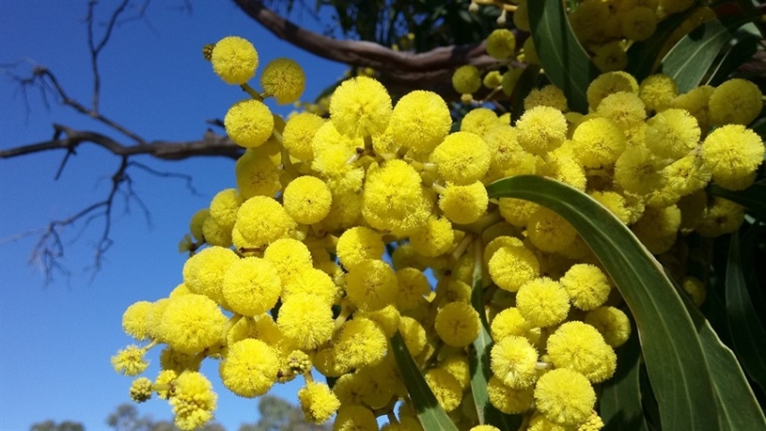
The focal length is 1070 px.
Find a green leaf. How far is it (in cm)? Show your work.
Location: (698, 52)
Endpoints: (672, 78), (737, 19)
Span in pixels = √((737 − 672)² + (78 − 19)²) = 88 px
Actual span ≈ 1.6 cm
Depth = focal length × actual span / span in pixels = 1070 × 1.6 / 88 = 19.5 cm
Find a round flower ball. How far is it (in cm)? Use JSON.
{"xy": [733, 155], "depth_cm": 16.0}
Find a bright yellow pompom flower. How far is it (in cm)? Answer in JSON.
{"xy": [395, 198], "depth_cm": 14.5}
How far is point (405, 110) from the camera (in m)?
0.148
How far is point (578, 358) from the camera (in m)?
0.156
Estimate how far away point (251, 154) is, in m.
0.167
